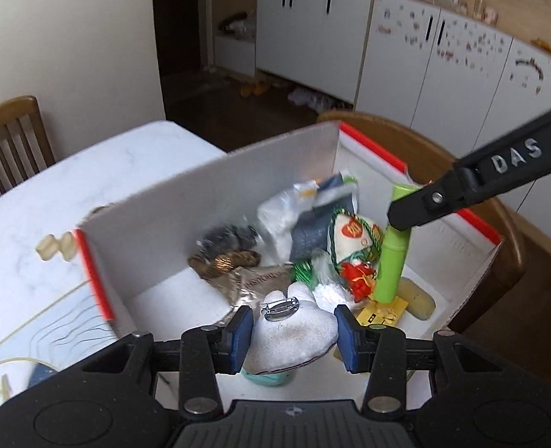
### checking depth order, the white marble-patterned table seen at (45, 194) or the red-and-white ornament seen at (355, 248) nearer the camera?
The red-and-white ornament

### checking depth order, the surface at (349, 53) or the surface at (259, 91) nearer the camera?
The surface at (349, 53)

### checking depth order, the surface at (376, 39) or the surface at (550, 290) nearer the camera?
The surface at (550, 290)

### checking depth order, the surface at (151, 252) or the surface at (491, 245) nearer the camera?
The surface at (491, 245)

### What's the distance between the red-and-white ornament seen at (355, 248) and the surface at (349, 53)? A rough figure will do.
About 1.84 m

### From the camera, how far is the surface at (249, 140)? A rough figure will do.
About 1.91 m

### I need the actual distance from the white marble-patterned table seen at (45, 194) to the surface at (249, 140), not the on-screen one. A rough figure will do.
About 1.60 m

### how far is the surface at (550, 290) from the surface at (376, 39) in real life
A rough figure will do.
About 1.70 m

